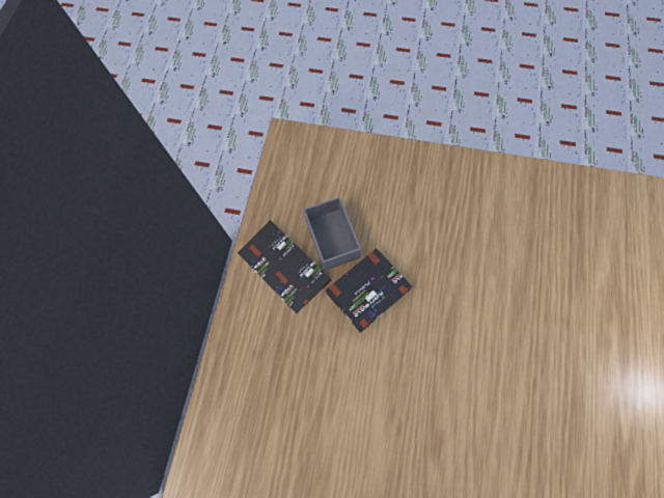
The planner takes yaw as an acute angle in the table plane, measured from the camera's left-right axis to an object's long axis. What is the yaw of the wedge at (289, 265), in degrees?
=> 45
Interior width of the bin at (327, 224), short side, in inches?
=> 2.2
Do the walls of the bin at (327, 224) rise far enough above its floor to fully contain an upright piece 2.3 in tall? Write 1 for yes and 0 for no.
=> 0
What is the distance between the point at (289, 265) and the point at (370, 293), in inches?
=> 5.2
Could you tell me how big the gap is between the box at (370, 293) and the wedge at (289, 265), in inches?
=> 0.3
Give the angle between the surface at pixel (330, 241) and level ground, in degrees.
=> 0
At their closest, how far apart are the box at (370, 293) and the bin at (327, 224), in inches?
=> 0.3
